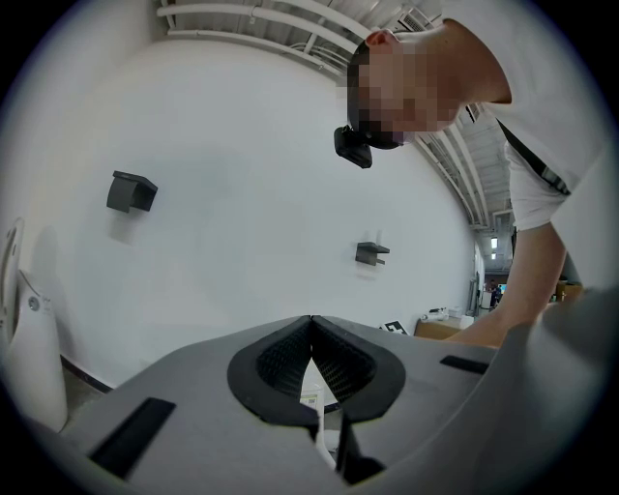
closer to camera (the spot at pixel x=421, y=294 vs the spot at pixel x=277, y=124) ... the spot at pixel x=277, y=124
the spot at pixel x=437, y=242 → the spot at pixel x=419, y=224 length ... 578 mm
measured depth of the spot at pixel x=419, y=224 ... 1219 mm
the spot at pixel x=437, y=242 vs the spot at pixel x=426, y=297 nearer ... the spot at pixel x=426, y=297
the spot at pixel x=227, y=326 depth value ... 517 mm
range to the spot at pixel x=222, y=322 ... 511 mm
